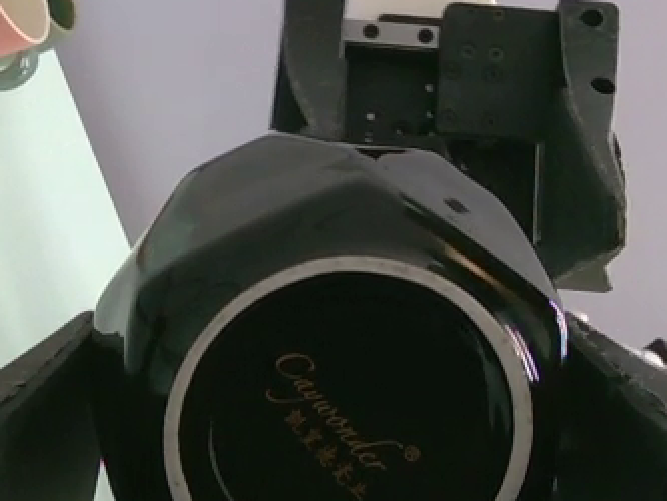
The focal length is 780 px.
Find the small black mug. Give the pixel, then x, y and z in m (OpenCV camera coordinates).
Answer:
[345,417], at (0.002, 0.022, 0.105)

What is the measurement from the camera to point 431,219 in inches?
4.12

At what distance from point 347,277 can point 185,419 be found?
0.03 metres

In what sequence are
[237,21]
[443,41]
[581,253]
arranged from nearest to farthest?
1. [581,253]
2. [443,41]
3. [237,21]

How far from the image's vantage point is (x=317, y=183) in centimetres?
11.0

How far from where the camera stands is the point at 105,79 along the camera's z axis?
32.18 inches

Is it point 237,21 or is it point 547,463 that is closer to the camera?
point 547,463

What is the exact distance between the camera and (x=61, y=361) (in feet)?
0.37

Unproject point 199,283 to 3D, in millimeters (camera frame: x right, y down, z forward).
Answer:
(-17, 4, 100)

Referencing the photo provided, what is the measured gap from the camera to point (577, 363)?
11.5 cm

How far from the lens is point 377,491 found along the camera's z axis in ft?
0.35

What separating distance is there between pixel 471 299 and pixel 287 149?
0.139ft

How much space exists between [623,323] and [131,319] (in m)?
0.84

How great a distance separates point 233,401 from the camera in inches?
4.07

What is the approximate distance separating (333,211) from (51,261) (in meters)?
0.58

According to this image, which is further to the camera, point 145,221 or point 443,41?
point 145,221

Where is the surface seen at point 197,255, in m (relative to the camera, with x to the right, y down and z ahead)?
(-0.018, 0.001, 0.102)

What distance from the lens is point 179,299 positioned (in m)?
0.10
